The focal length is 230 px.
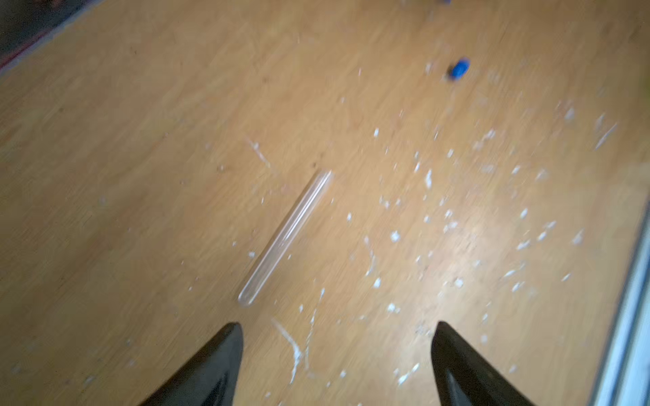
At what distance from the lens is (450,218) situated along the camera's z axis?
0.254 metres

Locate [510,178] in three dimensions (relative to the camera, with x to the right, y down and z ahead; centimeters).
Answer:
(21.2, -3.1, 27.2)

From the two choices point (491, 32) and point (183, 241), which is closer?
point (183, 241)

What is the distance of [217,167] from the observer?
0.249 metres

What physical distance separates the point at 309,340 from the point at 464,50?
39.0 cm

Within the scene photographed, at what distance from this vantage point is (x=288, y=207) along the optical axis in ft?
0.800

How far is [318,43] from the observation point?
11.78 inches

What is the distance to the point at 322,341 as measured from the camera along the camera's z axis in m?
0.215

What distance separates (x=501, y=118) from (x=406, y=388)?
12.29 inches

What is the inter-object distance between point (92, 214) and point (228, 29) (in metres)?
0.255

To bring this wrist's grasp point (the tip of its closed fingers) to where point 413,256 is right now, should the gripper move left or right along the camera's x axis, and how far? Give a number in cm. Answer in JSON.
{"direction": "right", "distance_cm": 8.5}

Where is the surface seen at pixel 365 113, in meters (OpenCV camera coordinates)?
(0.040, -0.105, 0.279)

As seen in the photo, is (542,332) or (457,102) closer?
(542,332)

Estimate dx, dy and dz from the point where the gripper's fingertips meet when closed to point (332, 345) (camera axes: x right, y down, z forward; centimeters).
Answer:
(-0.1, 7.3, 12.0)

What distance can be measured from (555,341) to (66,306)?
473 mm

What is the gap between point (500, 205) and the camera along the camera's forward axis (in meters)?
0.263

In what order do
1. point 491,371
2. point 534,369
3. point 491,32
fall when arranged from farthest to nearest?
point 491,32 → point 534,369 → point 491,371

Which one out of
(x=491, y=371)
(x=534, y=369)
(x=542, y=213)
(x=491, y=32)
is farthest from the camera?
(x=491, y=32)

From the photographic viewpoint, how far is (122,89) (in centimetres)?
26.6

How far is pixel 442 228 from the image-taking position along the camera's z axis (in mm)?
251

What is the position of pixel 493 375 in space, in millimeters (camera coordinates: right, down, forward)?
(48, 48, 69)

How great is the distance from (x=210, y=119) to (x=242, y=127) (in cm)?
3.9

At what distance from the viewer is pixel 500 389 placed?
0.063 m

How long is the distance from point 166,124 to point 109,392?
0.244m

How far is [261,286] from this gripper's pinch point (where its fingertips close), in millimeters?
147

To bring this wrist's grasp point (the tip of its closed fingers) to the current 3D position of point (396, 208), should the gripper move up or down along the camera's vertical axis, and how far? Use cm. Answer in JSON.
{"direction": "up", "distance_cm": 4.7}
